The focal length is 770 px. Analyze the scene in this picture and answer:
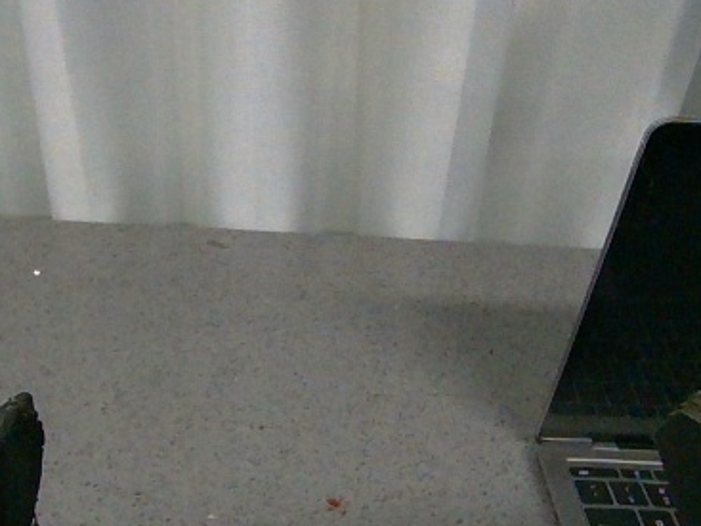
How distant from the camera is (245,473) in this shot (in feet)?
1.350

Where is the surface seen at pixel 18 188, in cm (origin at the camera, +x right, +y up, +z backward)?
(-28.4, 6.4, -63.0)

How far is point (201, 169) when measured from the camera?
0.617 meters

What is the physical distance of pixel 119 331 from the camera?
504 millimetres

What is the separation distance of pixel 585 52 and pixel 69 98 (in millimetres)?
387

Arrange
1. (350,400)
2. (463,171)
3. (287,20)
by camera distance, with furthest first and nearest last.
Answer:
1. (463,171)
2. (287,20)
3. (350,400)

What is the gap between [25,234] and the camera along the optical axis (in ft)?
1.976

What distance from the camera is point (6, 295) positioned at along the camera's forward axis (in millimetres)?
527

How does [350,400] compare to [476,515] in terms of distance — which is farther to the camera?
[350,400]

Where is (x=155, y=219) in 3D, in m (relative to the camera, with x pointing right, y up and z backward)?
(-0.168, 0.038, -0.644)

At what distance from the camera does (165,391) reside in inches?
18.08

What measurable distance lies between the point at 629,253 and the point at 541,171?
0.289 m

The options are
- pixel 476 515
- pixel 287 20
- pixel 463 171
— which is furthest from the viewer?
pixel 463 171

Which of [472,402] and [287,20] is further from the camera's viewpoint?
[287,20]

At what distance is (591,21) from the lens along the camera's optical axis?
0.569 metres

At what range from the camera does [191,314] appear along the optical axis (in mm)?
529

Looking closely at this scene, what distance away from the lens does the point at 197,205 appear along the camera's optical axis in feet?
2.091

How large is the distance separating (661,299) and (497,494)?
0.134m

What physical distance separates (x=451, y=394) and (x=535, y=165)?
24.2cm

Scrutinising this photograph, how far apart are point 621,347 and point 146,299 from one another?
318 millimetres

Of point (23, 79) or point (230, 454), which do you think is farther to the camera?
point (23, 79)

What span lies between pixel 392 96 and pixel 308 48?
0.075 m

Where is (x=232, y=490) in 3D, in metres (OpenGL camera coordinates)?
(-0.063, -0.120, -0.400)
